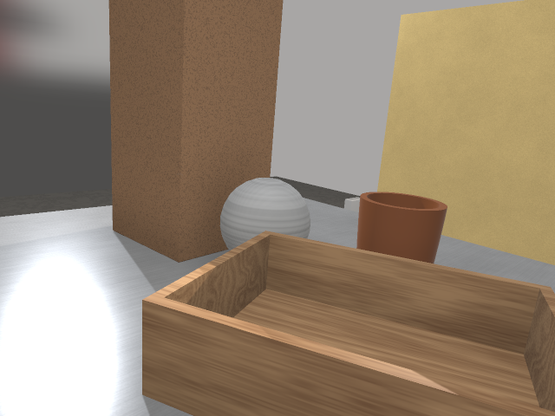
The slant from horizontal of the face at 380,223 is 87 degrees.
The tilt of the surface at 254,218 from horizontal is 72 degrees.
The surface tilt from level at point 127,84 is 90 degrees.
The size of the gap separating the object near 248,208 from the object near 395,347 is 1.4 centimeters.
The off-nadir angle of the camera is 77 degrees.
